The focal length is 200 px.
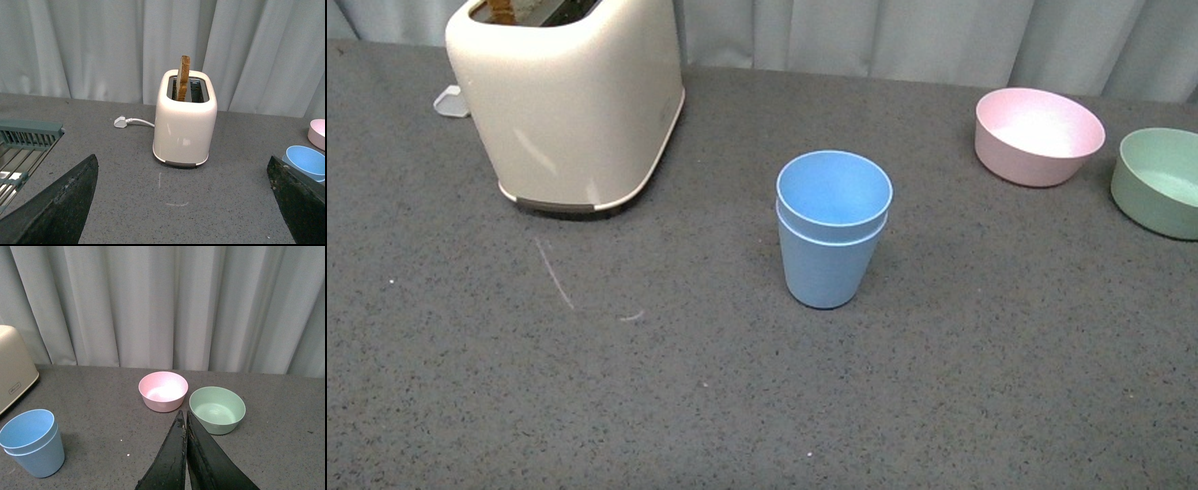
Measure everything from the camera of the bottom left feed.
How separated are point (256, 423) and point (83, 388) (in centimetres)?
44.6

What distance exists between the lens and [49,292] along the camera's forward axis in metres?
0.517

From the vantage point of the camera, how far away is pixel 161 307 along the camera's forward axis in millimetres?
528

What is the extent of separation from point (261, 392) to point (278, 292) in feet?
0.891

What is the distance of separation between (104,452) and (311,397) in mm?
527

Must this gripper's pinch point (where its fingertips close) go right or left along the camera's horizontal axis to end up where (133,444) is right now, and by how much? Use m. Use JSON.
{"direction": "left", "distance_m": 0.067}

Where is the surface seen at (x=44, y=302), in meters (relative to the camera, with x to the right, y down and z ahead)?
(-0.309, -0.178, 0.523)

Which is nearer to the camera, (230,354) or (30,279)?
(30,279)

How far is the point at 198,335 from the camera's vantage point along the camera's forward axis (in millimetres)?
573

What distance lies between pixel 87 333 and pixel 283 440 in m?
0.550

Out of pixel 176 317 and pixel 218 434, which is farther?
pixel 176 317

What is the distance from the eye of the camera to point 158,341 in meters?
0.580

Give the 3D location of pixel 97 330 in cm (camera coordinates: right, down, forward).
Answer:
(-18.3, -11.3, 56.7)

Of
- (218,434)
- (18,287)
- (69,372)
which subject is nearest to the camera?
(218,434)

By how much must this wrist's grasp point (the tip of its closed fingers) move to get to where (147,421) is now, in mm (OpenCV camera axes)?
(-41, 93, 350)

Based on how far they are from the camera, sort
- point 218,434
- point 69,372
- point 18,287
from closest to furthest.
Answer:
point 218,434 → point 18,287 → point 69,372

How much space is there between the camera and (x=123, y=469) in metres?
0.357

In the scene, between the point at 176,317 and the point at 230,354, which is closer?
the point at 176,317

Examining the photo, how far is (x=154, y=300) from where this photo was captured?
20.17 inches

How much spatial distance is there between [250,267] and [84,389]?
52.5 centimetres

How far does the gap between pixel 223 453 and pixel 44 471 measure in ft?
1.199

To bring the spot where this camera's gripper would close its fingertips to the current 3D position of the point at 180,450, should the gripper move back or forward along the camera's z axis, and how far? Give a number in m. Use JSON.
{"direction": "back", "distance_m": 0.028}

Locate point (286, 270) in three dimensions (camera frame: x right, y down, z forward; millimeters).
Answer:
(312, -250, 504)

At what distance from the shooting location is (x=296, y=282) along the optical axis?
50.3 centimetres

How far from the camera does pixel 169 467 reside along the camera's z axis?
6.4 centimetres

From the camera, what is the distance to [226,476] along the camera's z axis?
61 millimetres

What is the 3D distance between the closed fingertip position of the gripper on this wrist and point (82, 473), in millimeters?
331
